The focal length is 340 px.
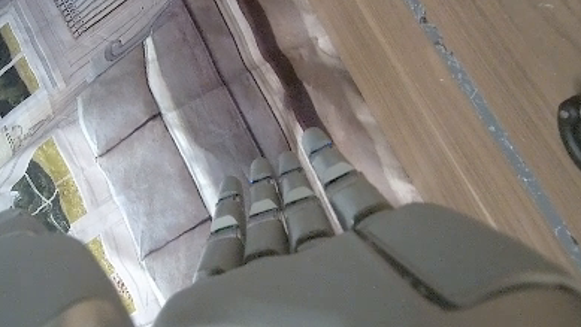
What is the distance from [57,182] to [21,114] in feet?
0.740

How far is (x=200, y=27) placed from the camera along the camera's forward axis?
1.874 ft

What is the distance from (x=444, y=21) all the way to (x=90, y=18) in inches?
26.59

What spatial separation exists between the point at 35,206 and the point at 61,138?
179mm

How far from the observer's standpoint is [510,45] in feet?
0.832

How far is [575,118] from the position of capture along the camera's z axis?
0.212 m

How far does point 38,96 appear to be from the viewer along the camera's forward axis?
2.114 feet

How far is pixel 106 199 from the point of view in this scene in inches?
21.33

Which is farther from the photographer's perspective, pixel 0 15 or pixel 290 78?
pixel 0 15

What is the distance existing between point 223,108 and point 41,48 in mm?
461

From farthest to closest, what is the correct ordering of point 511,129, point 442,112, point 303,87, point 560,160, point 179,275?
1. point 303,87
2. point 179,275
3. point 442,112
4. point 511,129
5. point 560,160

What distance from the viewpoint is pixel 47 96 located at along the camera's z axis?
644mm

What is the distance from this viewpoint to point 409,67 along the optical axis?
1.288 feet

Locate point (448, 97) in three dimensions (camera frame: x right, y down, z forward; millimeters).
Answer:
(144, -56, 352)

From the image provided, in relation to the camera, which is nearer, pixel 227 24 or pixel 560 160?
pixel 560 160

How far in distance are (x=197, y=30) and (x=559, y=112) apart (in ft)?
1.651

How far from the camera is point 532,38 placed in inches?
9.24

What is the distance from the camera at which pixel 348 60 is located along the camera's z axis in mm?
563

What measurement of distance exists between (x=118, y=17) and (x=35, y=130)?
0.288 metres

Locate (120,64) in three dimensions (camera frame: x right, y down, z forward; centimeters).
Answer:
(-31.5, -16.7, 57.5)

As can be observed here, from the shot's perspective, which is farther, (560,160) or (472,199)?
(472,199)

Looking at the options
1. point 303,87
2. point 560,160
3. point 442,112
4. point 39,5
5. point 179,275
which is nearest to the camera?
point 560,160

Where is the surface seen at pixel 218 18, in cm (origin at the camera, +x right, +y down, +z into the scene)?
(-12.9, -23.1, 57.9)
